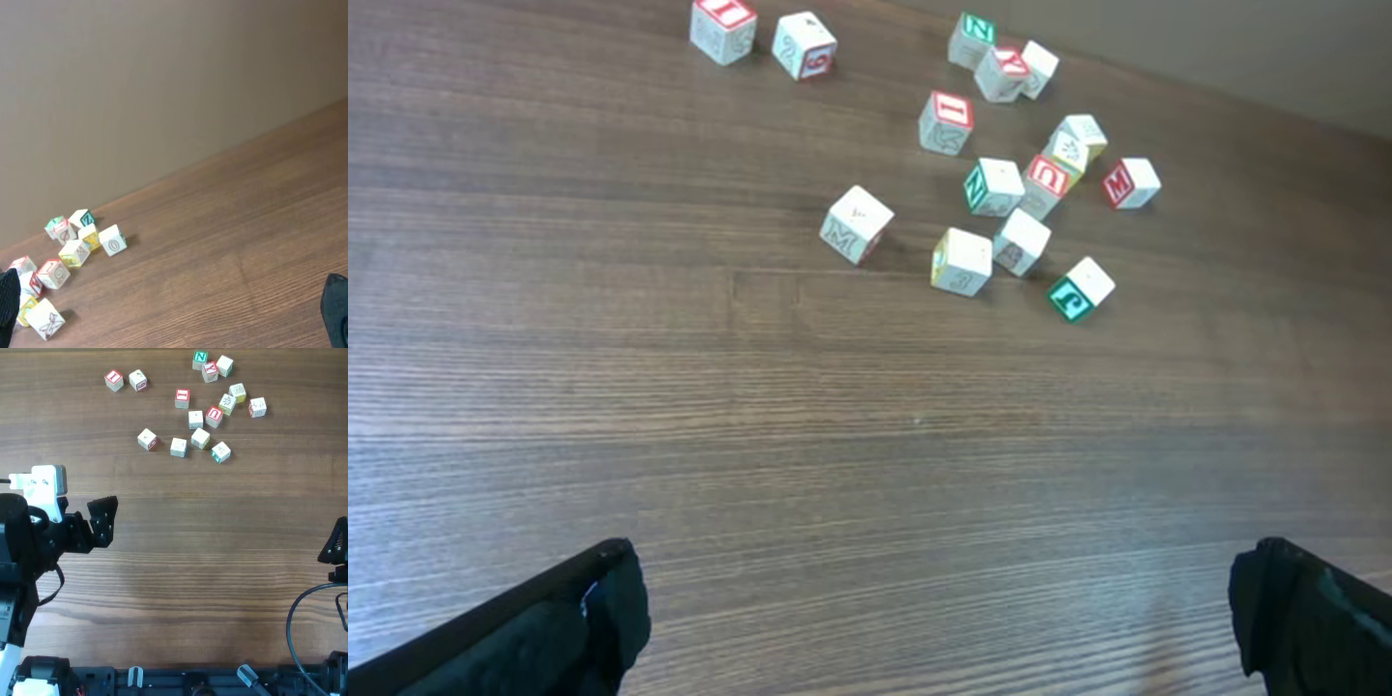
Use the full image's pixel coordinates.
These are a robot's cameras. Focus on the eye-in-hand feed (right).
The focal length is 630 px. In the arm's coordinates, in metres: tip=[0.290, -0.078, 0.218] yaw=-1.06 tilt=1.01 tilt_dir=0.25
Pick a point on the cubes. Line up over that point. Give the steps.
Cubes: at (994, 188)
Where the gripper would land: (749, 646)
Offset right in the picture ≈ 0.113 m
Offset up in the picture ≈ 0.288 m
Picture right, in the arm's axes = (cos(yaw), sin(yaw)) = (cos(-1.06), sin(-1.06)) = (0.489, -0.872)
Picture up, in the arm's axes = (-sin(yaw), cos(yaw)) = (0.872, 0.489)
Move = offset right · picture right + offset up · picture up = 0.113 · (0.489, -0.872) + 0.288 · (0.872, 0.489) = (0.306, 0.042) m
Goal = tip + move = (0.290, -0.078) + (0.306, 0.042) = (0.596, -0.036) m
Length of the move = √(0.306² + 0.042²) = 0.309 m
Lined up already (within 0.02 m)? 0.309 ≥ 0.02, so no
